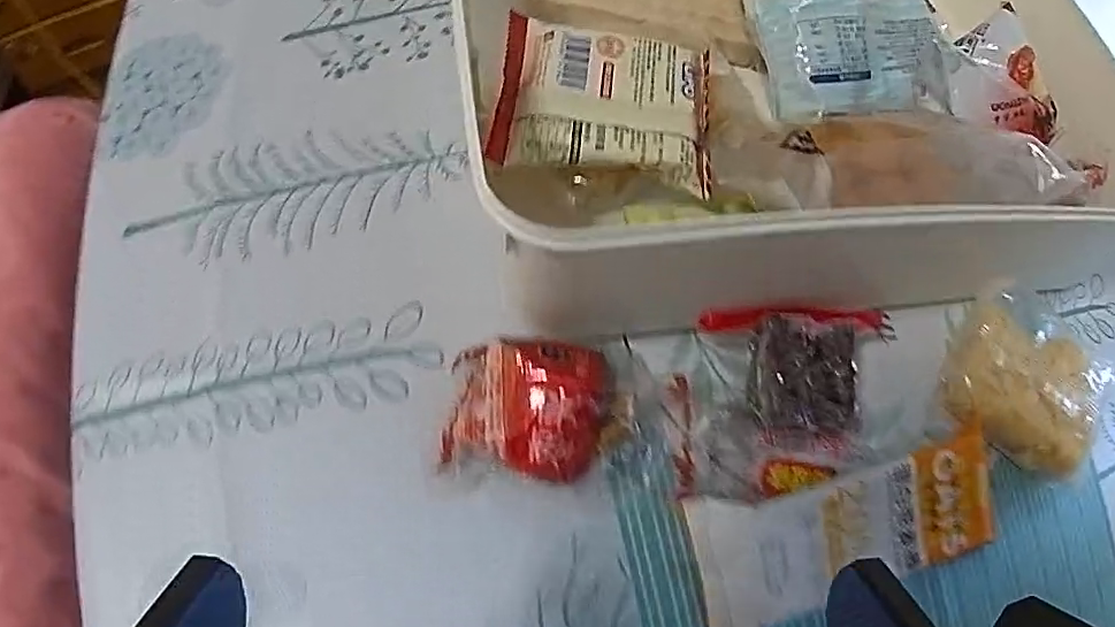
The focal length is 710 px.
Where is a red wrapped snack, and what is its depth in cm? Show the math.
Location: (534, 410)
Endpoints: (454, 399), (624, 422)
Span in the image = √((624 - 454)² + (422 - 399)²) = 172 px
Real span ≈ 5.7 cm
Distance from the camera = focal length × real span / span in the image = 710 × 5.7 / 172 = 23.5 cm
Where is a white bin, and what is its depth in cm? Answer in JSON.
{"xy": [833, 260], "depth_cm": 21.4}
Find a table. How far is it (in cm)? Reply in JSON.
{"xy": [258, 323], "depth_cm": 26.3}
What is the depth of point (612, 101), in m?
0.25
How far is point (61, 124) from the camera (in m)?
0.46
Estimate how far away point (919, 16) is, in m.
0.29
